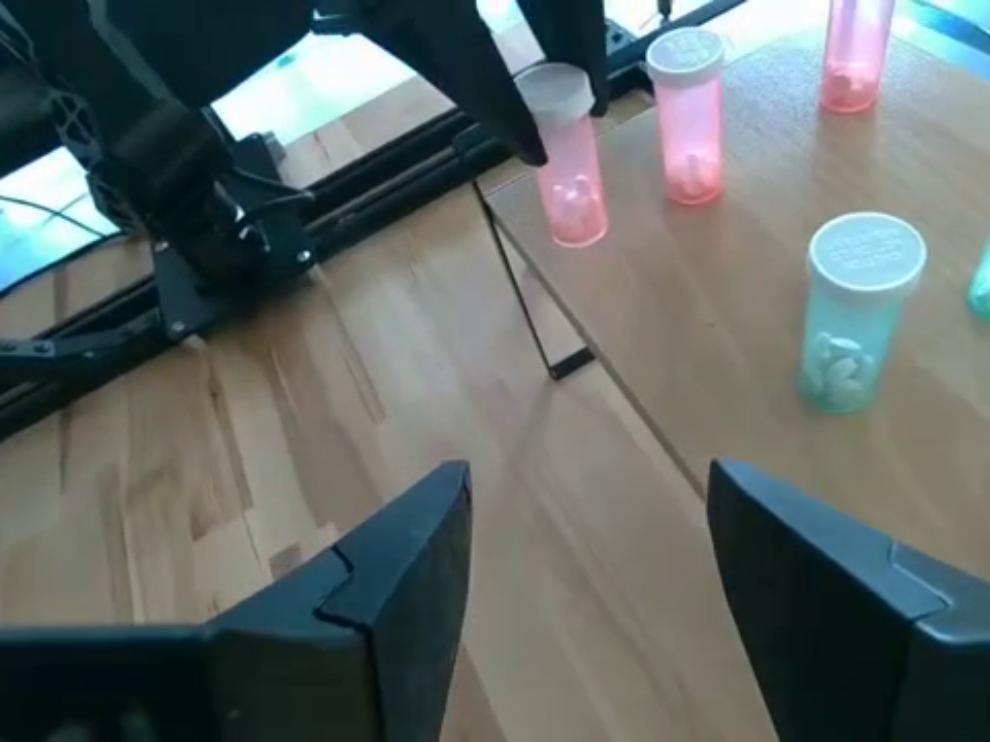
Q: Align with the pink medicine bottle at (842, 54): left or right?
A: Right
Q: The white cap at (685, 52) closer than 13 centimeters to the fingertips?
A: No
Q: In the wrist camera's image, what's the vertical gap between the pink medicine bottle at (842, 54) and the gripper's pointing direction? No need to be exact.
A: 8 centimeters up
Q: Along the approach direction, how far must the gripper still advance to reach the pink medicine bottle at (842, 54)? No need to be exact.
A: 20 centimeters
